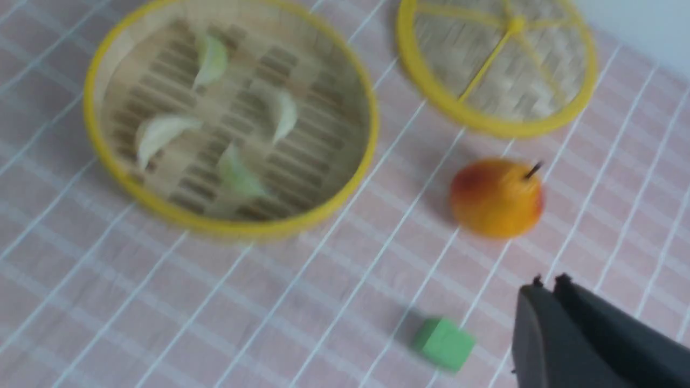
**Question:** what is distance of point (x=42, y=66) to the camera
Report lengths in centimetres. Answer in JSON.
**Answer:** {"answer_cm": 40.7}

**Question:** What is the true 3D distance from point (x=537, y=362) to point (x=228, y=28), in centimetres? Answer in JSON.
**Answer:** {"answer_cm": 40.1}

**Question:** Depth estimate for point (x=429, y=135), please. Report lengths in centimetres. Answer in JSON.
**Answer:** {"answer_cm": 45.9}

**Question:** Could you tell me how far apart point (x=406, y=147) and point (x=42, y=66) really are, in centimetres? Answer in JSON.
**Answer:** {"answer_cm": 31.7}

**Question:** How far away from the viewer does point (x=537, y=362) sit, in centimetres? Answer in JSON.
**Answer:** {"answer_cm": 8.3}

